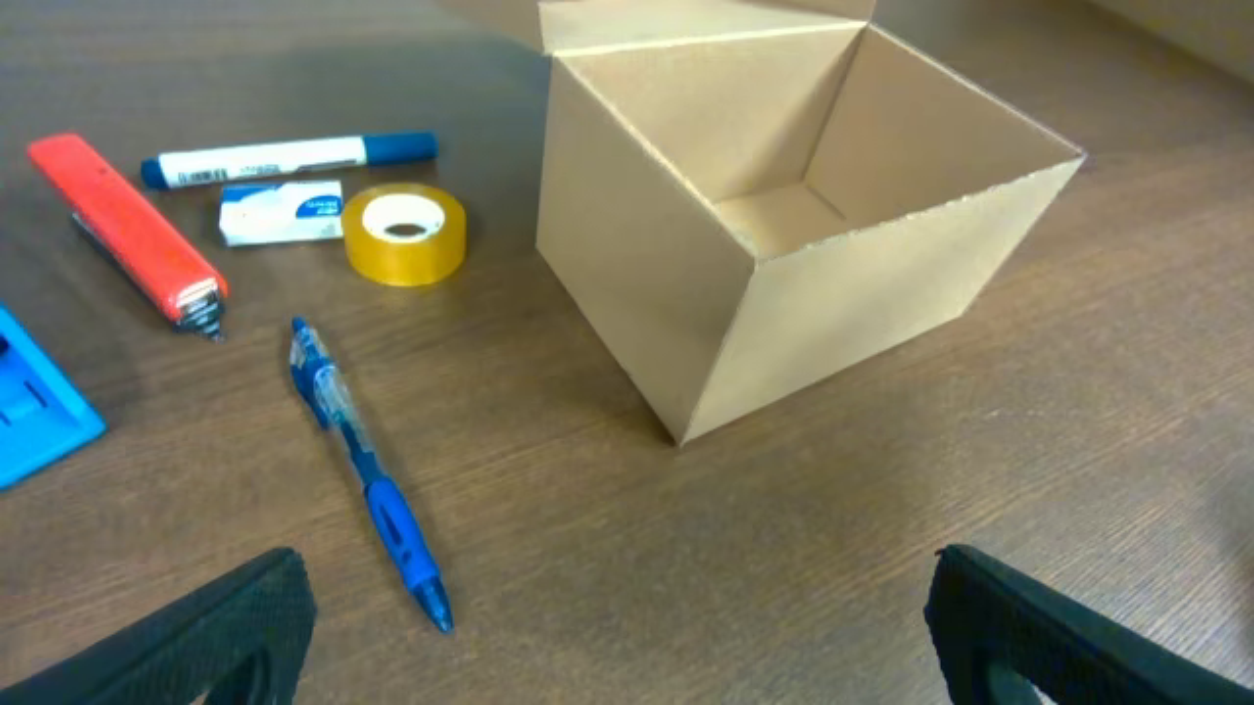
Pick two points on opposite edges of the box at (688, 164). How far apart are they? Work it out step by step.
Real span ≈ 21.6 cm
Opposite edges: (539, 234), (925, 56)
Span in the image = √((925 - 539)² + (234 - 56)²) = 425 px
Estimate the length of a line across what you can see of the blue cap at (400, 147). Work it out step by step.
Real span ≈ 3.6 cm
Opposite edges: (367, 150), (436, 145)
Span in the image = √((436 - 367)² + (150 - 145)²) = 69 px
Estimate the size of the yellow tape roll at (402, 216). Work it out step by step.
Real span ≈ 5.3 cm
Opposite edges: (345, 235), (465, 235)
Span in the image = 465 - 345 = 120 px
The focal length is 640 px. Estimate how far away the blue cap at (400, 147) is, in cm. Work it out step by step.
Depth = focal length · real span / span in the image = 640 · 3.6 / 69 = 33.4 cm
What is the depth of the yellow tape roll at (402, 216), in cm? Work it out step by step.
Depth = focal length · real span / span in the image = 640 · 5.3 / 120 = 28.3 cm
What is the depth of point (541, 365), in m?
0.280
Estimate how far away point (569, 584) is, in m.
0.220
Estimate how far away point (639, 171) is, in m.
0.226
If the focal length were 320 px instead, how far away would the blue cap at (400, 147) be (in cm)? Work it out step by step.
Depth = focal length · real span / span in the image = 320 · 3.6 / 69 = 16.7 cm
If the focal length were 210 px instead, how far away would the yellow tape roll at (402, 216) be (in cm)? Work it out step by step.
Depth = focal length · real span / span in the image = 210 · 5.3 / 120 = 9.3 cm
